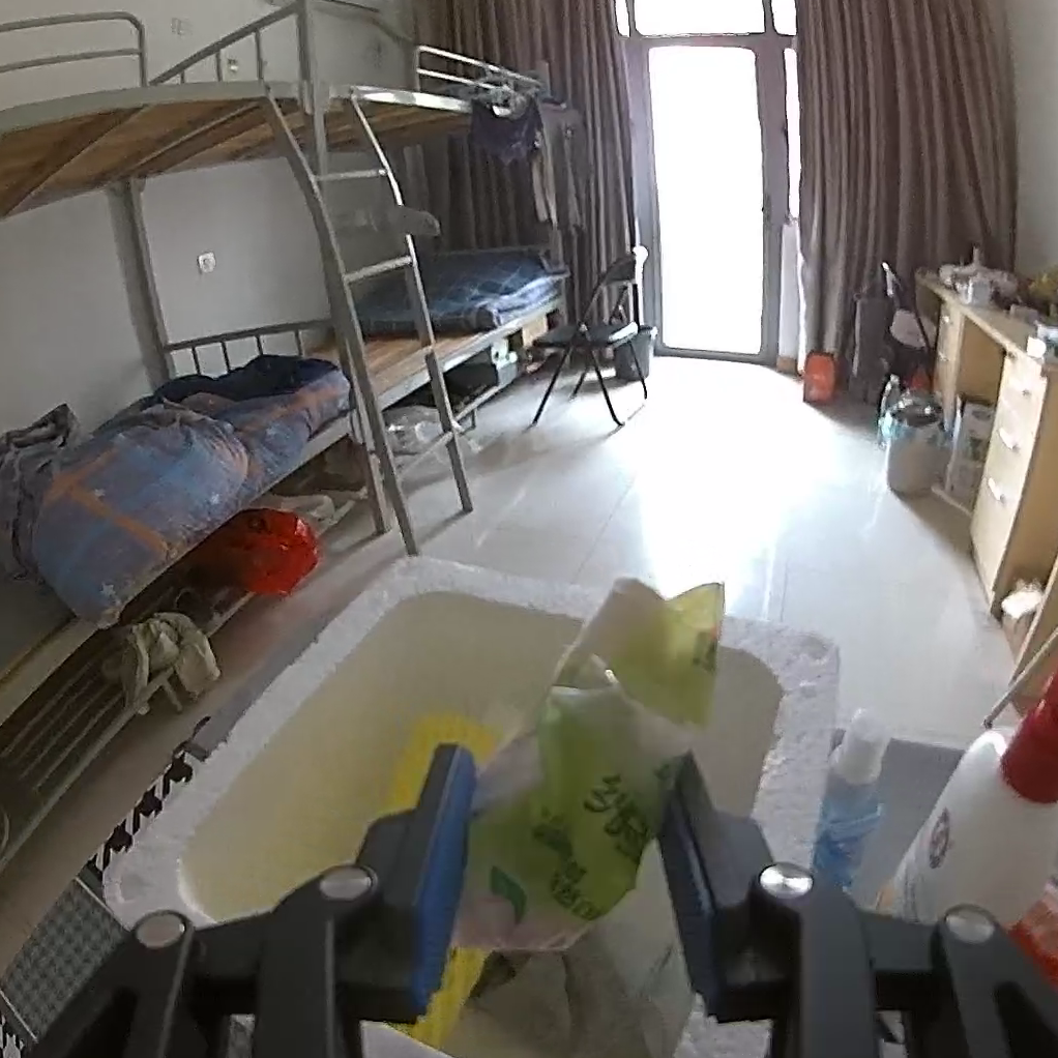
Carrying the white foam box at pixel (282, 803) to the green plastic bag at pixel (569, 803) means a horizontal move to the right in the frame.
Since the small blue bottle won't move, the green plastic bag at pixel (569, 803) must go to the right in the image to meet it.
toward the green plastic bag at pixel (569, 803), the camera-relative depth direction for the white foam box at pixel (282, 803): closer
